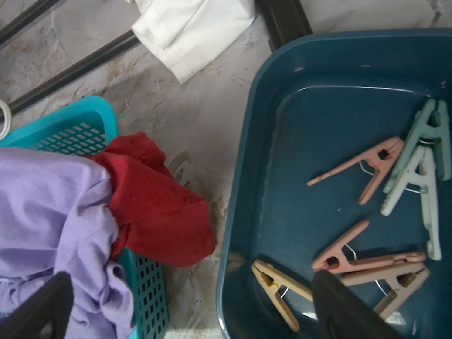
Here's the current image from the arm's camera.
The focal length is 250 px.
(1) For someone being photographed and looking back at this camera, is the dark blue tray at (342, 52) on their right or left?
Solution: left
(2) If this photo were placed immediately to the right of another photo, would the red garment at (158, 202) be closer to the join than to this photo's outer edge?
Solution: yes
